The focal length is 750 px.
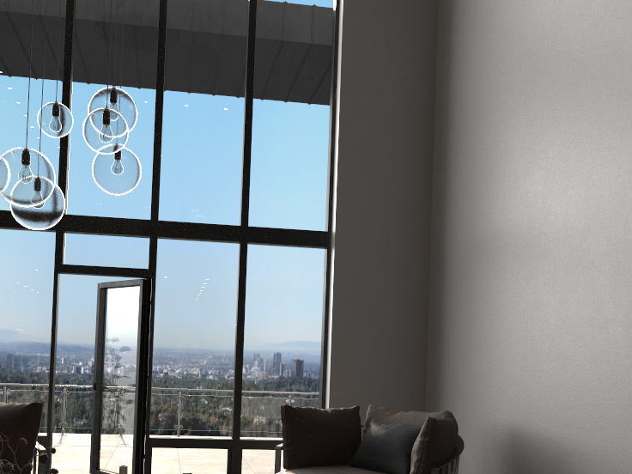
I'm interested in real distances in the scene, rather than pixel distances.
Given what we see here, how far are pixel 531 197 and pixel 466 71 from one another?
6.18 ft

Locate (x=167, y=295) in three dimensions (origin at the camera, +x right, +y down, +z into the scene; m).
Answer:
(-1.43, 0.56, 7.15)

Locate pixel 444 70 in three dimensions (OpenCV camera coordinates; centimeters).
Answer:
(122, -156, 751)

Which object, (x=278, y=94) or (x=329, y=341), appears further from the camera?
(x=278, y=94)

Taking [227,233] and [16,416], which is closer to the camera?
[16,416]

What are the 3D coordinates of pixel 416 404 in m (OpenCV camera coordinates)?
(0.98, 1.62, 7.19)

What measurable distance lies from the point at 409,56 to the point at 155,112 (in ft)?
8.30

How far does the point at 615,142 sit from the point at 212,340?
13.4 feet

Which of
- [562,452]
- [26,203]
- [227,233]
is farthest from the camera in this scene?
[227,233]

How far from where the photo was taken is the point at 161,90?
24.1 feet

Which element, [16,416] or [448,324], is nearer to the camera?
[16,416]

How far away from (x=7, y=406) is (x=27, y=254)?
2.19m

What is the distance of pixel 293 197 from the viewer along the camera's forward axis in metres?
7.55

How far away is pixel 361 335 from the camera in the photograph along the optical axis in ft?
23.6

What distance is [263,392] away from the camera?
718 centimetres

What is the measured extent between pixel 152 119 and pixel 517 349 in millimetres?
4088

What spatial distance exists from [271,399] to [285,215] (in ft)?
5.98

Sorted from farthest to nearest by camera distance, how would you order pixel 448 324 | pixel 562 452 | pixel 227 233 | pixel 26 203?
pixel 227 233, pixel 448 324, pixel 562 452, pixel 26 203

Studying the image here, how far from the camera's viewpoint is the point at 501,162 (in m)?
6.02

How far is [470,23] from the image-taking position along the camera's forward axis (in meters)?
6.96

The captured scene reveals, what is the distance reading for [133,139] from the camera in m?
7.33

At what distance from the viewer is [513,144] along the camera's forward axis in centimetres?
585

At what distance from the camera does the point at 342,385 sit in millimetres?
7078
